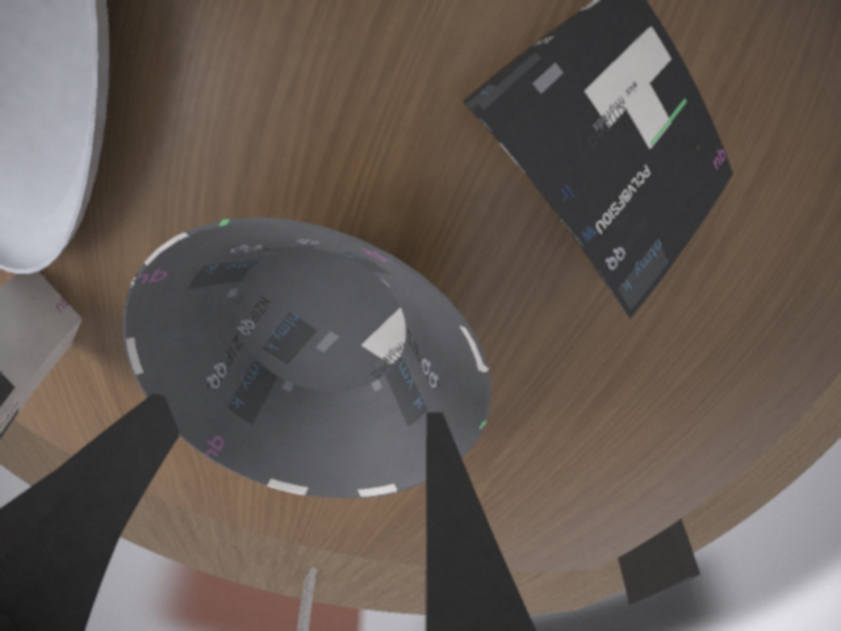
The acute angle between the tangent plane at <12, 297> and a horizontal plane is 90 degrees.
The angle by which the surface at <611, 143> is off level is 21 degrees.
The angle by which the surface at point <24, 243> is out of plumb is 60 degrees.
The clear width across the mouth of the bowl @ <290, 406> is 14.1 centimetres.
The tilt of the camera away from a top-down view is 36 degrees.
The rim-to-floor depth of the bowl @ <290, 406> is 4.6 centimetres.
